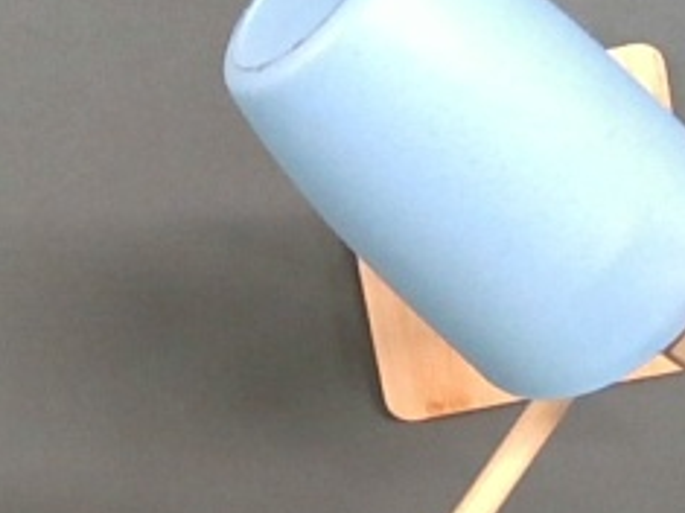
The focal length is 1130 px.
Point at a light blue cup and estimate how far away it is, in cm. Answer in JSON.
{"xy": [453, 126], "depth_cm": 22.9}
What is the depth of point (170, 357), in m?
0.578
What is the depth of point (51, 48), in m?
0.563
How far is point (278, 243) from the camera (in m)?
0.566
